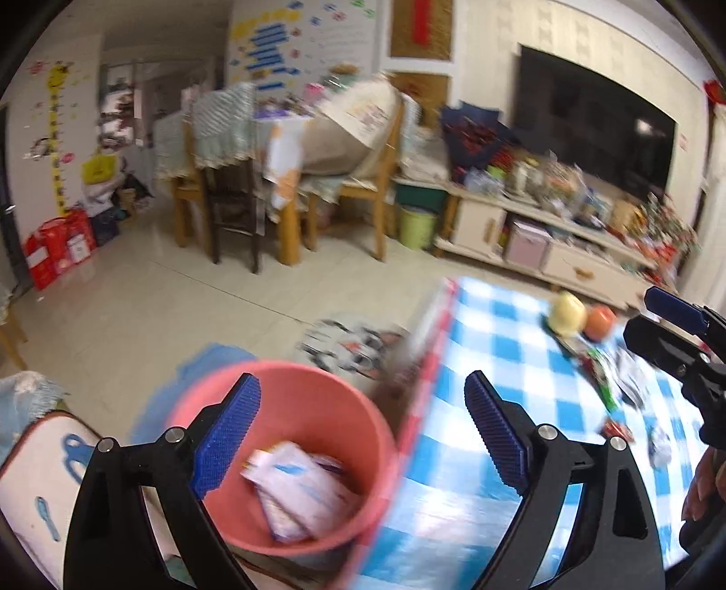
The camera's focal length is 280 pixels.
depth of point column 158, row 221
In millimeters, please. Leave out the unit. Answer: 2036
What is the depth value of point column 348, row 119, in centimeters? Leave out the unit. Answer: 100.5
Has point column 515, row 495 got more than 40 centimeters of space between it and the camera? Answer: no
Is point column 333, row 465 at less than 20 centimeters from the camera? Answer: no
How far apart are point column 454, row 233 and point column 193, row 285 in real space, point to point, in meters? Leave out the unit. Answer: 1.454
